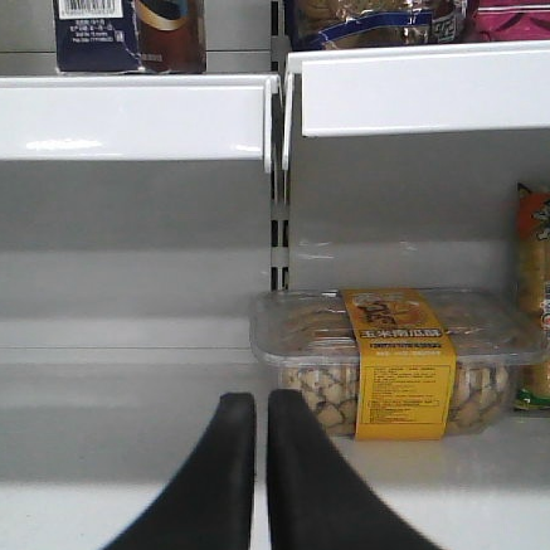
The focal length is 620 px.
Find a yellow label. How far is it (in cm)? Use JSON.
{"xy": [407, 368], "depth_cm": 46.6}
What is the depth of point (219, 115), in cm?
24.1
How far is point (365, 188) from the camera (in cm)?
59.1
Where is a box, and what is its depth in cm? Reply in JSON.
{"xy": [301, 332], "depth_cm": 51.7}
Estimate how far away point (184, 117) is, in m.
0.242
